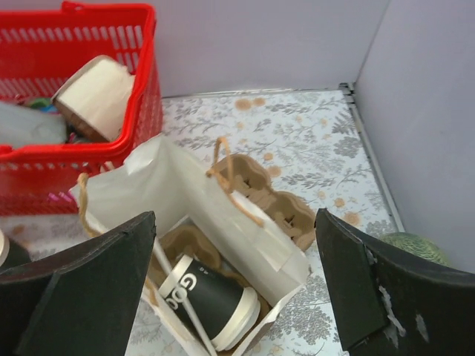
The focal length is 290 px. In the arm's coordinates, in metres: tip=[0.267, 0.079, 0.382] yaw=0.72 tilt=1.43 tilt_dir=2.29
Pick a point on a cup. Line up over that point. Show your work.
Cup: at (226, 307)
Going straight down, the gripper lands at: (240, 305)
Error right in the image: about -0.017 m
Error up in the image: about -0.003 m
Image right, in the arm's axes = (cos(yaw), sin(yaw)) = (cos(0.72), sin(0.72)) = (0.752, 0.659)
Image up, in the arm's axes = (-sin(yaw), cos(yaw)) = (-0.659, 0.752)
Move = error right * image right + error up * image up = -0.017 * (0.752, 0.659) + (-0.003) * (-0.659, 0.752) = (-0.011, -0.013) m
Goal = tip + move = (0.267, 0.079) + (-0.011, -0.013) = (0.256, 0.066) m
Length of the move = sqrt((-0.011)^2 + (-0.013)^2) = 0.017 m
Lined up before the move (within 0.02 m)? 0.017 < 0.02, so yes
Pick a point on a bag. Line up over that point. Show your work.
Bag: at (162, 179)
Going straight down, the gripper lands at: (240, 305)
Error right in the image: about -0.093 m
Error up in the image: about 0.127 m
Image right, in the arm's axes = (cos(yaw), sin(yaw)) = (cos(0.72), sin(0.72)) = (0.752, 0.659)
Image up, in the arm's axes = (-sin(yaw), cos(yaw)) = (-0.659, 0.752)
Move = error right * image right + error up * image up = -0.093 * (0.752, 0.659) + 0.127 * (-0.659, 0.752) = (-0.154, 0.034) m
Goal = tip + move = (0.267, 0.079) + (-0.154, 0.034) = (0.113, 0.113) m
Length of the move = sqrt((-0.154)^2 + 0.034^2) = 0.158 m
Lined up before the move (within 0.02 m)? 0.158 >= 0.02, so no
